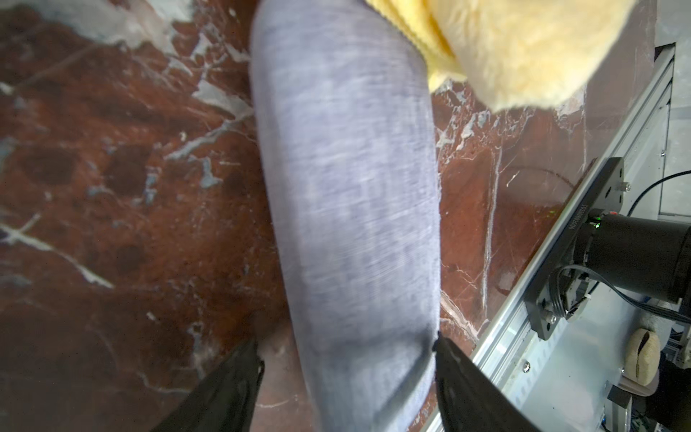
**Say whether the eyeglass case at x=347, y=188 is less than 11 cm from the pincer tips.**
yes

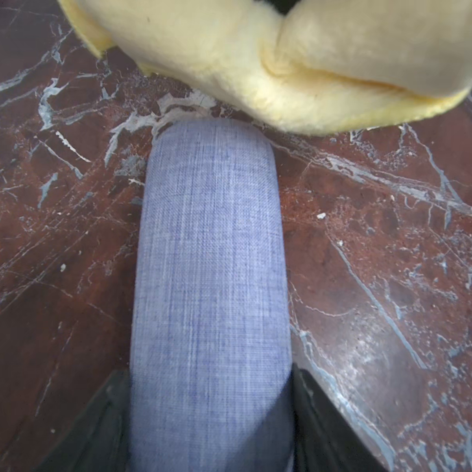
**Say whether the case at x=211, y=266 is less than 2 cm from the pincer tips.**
no

